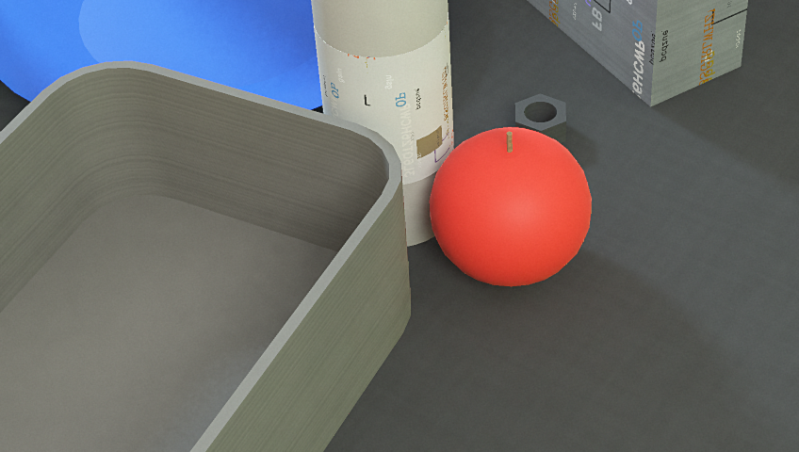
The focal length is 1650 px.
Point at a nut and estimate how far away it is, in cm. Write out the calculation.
Location: (543, 116)
Opposite edges: (515, 106), (565, 123)
Size in the image = √((565 - 515)² + (123 - 106)²) = 53 px
Physical size ≈ 2.8 cm
Depth = focal length · physical size / size in the image = 1650 · 2.8 / 53 = 87.2 cm
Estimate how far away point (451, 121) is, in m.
0.766
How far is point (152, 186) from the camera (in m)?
0.818
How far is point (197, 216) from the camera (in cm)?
80.9
